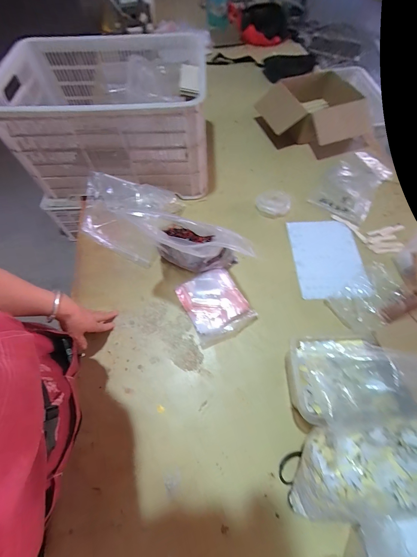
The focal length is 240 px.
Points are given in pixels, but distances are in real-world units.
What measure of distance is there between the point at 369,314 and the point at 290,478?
1.434 ft

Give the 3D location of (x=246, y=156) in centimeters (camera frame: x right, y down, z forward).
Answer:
(14.9, -47.3, 93.5)

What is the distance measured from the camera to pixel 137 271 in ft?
2.395

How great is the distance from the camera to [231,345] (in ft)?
2.067

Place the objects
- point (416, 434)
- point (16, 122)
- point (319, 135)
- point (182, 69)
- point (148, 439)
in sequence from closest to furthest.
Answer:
point (416, 434), point (148, 439), point (16, 122), point (182, 69), point (319, 135)

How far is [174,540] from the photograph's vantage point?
1.520 feet

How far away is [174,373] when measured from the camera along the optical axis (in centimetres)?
60.1

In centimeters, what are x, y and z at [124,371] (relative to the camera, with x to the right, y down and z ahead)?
(-21.2, 23.4, 60.4)

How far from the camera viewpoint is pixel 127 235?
75.0cm

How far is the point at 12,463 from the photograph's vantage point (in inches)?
8.22

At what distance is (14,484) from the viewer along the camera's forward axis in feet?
0.673

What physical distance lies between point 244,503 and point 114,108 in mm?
902

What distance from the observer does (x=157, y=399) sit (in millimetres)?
572

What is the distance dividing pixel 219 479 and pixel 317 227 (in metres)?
0.738

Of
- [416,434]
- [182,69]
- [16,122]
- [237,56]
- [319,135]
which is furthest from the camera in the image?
[237,56]

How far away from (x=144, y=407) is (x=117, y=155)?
2.242 feet

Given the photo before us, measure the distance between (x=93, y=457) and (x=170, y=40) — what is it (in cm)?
121.2

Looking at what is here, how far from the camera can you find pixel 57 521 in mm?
483

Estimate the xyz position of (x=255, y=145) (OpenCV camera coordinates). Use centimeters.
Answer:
(19.1, -53.6, 96.7)

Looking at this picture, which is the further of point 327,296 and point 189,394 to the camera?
point 327,296

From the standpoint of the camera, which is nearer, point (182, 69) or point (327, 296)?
point (327, 296)

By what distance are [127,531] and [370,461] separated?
18.72 inches

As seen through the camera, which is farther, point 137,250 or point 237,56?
point 237,56
